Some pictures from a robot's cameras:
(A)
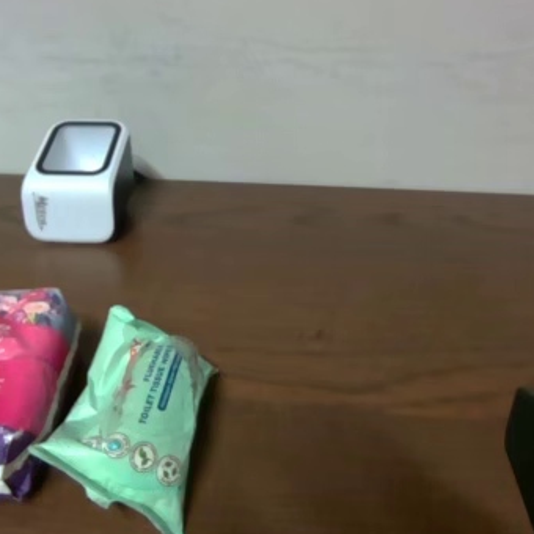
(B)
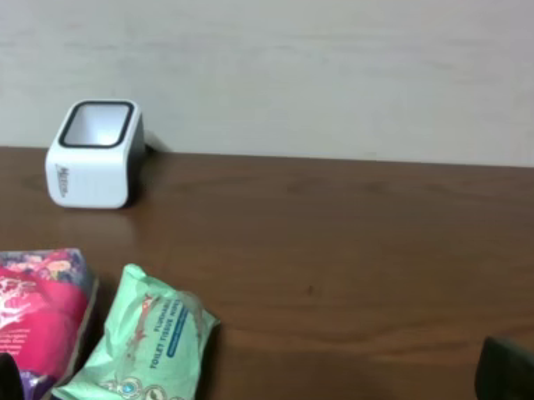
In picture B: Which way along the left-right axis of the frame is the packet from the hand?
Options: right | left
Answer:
left
